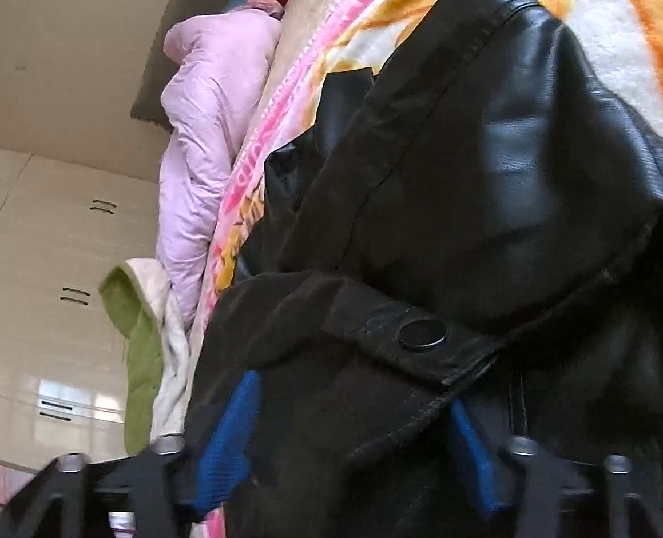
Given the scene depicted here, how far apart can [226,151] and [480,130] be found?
85.7 cm

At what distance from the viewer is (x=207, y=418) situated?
9.1cm

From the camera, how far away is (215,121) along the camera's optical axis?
32.48 inches

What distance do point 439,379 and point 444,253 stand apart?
2.21 inches

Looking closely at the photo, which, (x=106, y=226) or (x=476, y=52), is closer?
(x=476, y=52)

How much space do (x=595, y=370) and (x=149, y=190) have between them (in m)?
3.125

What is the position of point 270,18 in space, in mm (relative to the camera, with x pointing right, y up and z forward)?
(-218, 865, 972)

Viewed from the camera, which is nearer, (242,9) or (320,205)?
(320,205)

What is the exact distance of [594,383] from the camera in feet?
0.285

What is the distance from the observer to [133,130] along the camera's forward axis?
2.185m

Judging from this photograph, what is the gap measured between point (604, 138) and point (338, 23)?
1.534 feet

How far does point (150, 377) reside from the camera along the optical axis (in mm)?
839

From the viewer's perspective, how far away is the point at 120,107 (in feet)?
6.535

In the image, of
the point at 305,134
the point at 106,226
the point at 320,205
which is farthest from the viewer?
the point at 106,226

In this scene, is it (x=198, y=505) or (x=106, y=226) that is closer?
(x=198, y=505)

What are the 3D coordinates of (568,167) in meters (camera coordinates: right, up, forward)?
(0.078, 0.035, 0.094)

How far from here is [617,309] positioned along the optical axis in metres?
0.084

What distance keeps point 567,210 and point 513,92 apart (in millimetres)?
53

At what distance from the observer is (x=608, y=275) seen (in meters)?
0.083

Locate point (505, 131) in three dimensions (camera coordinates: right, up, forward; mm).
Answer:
(64, 52, 112)

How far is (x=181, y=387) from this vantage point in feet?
2.840

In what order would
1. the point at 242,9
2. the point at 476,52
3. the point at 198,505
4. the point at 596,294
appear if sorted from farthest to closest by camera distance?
the point at 242,9
the point at 476,52
the point at 596,294
the point at 198,505
